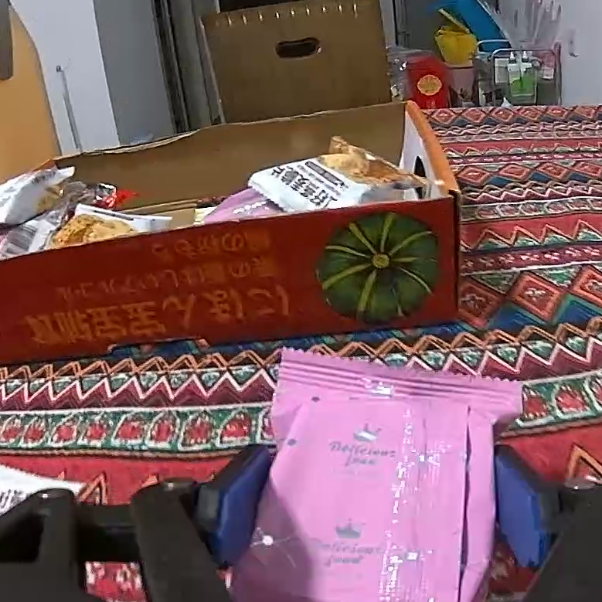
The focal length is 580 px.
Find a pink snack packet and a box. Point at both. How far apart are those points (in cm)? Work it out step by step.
Pink snack packet: at (375, 508), depth ≈ 12.4 cm
Box: at (298, 58), depth ≈ 113.4 cm
Offset across the image ≈ 62.9 cm
Depth offset = 113.4 - 12.4 = 101.0 cm
Total distance = sqrt(offset across the image^2 + depth offset^2) = sqrt(62.9^2 + 101.0^2) = 119.0 cm
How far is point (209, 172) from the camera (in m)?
0.47
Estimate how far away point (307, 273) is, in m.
0.27
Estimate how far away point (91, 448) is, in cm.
23.5
